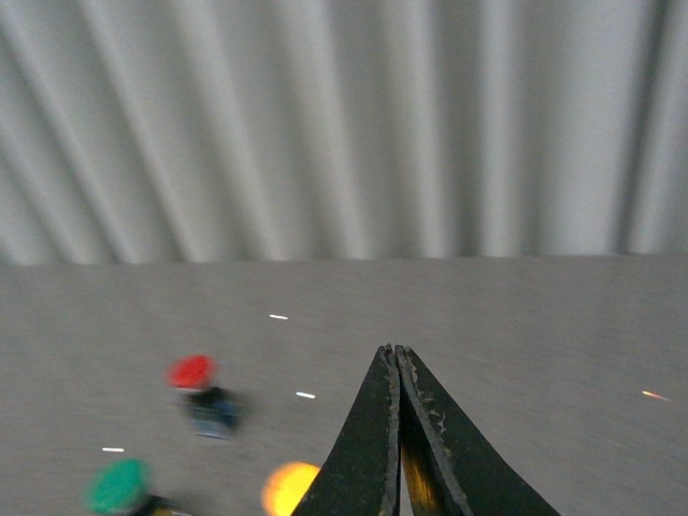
Q1. Is the yellow cap nearer the camera than the spot at pixel (473, 91) is?
A1. yes

Q2. What's the distance from my viewpoint to the spot at pixel (309, 328)? Round it.
A2. It's roughly 55 centimetres from the lens.

